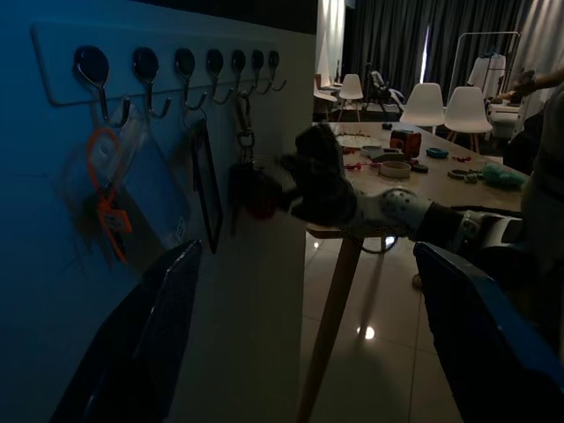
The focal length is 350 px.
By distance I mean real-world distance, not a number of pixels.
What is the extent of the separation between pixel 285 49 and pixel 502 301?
0.406 metres

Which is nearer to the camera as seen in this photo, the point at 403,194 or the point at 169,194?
the point at 169,194

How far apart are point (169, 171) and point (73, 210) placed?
77mm

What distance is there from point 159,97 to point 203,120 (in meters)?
0.056

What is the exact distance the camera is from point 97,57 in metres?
0.195

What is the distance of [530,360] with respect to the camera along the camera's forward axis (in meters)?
0.062

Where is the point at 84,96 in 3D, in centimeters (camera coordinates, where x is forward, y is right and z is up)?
(19.1, -10.9, 6.3)

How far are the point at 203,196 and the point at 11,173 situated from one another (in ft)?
0.481

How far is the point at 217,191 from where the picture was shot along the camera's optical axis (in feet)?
1.108

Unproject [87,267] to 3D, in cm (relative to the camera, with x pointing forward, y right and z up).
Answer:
(21.1, -11.8, -3.4)

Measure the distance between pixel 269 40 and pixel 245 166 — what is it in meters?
0.139

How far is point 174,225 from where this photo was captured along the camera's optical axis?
0.869 ft

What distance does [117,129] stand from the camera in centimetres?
20.9

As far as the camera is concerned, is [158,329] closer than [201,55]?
Yes

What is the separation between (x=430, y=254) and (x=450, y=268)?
0.012m

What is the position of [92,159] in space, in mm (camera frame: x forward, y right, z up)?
(192, -104, 29)

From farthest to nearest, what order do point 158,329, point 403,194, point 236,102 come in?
point 403,194
point 236,102
point 158,329

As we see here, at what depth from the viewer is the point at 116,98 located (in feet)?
0.690

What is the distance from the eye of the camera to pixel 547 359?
0.062m

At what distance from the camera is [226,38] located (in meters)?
0.306

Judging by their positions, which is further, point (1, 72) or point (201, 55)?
point (201, 55)

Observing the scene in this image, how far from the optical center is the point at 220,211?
348 millimetres

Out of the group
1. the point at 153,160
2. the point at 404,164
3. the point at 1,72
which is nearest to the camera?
the point at 1,72
